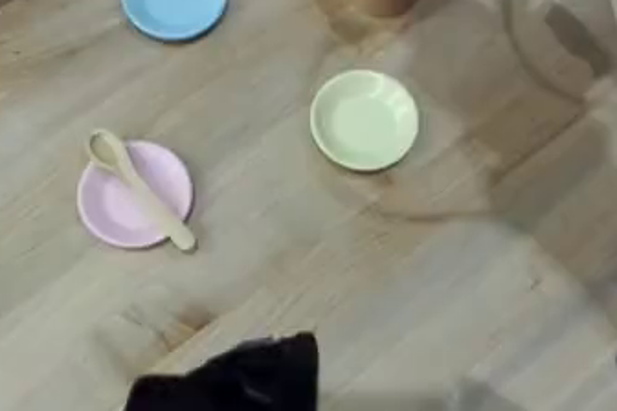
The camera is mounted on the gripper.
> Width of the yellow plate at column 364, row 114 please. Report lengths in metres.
0.078
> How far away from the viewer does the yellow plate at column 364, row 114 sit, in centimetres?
49.6
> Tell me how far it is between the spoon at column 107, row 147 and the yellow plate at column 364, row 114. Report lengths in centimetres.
18.7
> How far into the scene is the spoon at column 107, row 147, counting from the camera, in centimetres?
47.1
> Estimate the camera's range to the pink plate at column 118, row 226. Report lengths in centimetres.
46.8
